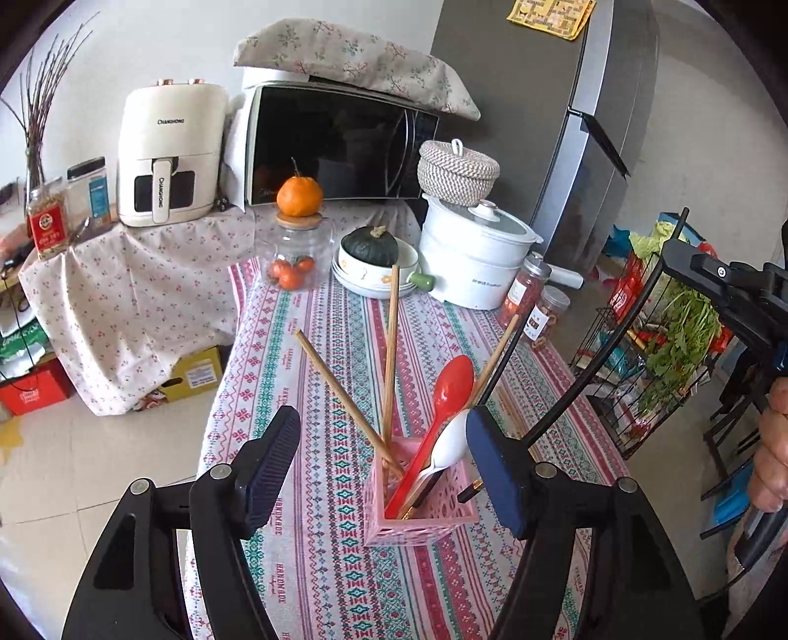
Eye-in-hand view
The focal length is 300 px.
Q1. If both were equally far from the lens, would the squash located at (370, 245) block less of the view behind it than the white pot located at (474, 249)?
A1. Yes.

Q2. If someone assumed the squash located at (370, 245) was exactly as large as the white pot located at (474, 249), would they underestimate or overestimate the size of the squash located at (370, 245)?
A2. Overestimate.

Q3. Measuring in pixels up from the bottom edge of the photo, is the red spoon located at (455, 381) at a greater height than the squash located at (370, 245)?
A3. No.

